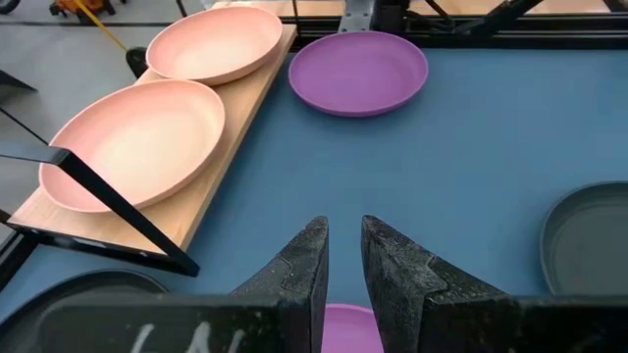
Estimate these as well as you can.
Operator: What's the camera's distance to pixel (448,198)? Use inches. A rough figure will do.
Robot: 13 inches
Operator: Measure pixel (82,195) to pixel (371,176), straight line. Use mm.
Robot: 309 millimeters
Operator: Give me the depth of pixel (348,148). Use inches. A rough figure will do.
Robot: 16 inches
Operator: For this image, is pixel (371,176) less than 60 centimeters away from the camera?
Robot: yes
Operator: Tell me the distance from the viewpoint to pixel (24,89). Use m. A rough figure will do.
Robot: 2.28 meters
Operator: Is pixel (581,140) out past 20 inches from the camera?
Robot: no
